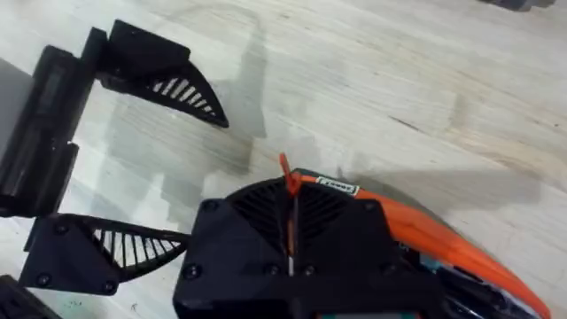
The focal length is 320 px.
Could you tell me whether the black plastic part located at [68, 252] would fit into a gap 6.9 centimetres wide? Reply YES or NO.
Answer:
YES
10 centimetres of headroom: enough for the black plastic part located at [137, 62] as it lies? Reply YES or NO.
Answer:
NO
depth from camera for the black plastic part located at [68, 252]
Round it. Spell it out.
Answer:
twenty centimetres
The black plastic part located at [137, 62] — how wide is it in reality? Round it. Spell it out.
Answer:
five centimetres
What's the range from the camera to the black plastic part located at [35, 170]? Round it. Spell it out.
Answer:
eighteen centimetres
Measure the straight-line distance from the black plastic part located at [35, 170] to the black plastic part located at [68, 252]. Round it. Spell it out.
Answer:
five centimetres
